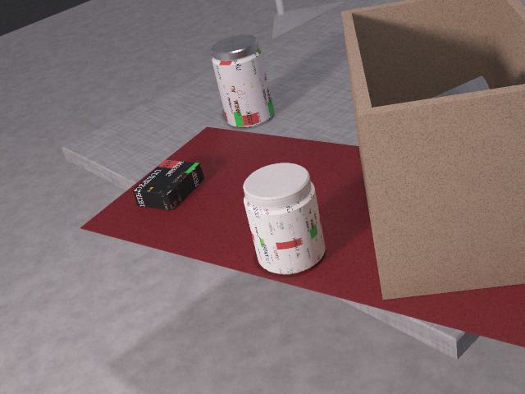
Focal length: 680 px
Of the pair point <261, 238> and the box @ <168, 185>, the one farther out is the box @ <168, 185>.
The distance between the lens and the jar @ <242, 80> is 42.8 inches.
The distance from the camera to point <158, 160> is 43.3 inches.
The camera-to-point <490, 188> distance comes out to 25.3 inches.
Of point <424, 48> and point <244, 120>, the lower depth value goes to point <424, 48>.
